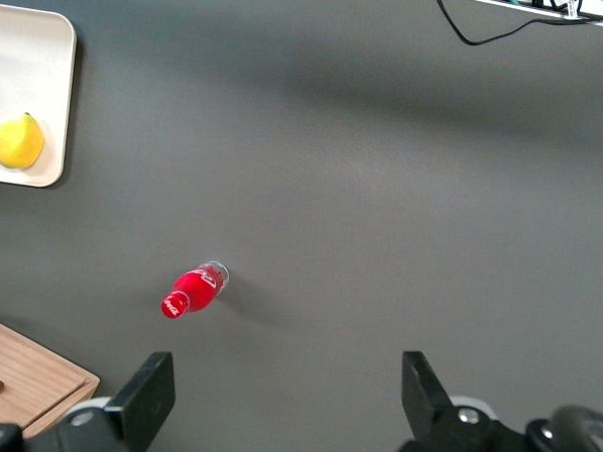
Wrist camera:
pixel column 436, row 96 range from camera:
62 centimeters
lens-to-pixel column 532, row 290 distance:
65 centimeters
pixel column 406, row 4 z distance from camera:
60 centimeters
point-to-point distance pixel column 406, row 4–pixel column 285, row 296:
49 centimeters
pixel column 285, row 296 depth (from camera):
66 centimeters
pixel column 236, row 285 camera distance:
66 centimeters
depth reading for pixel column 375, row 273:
65 centimeters
